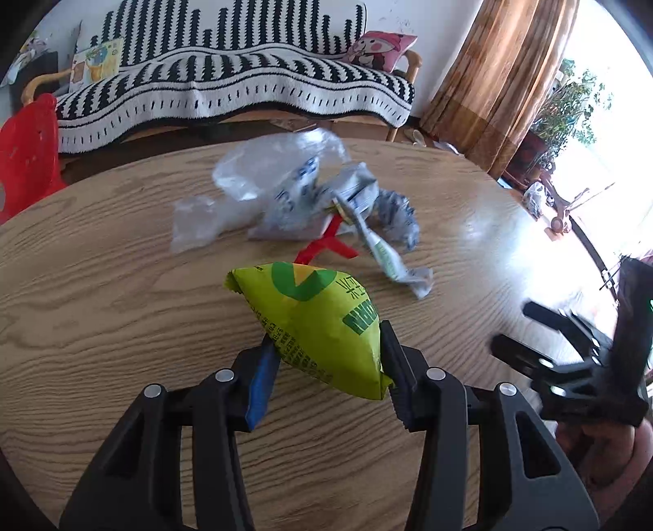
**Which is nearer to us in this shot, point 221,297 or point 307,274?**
point 307,274

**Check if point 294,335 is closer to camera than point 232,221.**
Yes

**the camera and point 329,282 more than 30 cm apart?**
No

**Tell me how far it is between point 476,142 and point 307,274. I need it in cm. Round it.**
225

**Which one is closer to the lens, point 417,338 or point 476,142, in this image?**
point 417,338

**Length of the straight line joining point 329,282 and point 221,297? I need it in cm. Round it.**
9

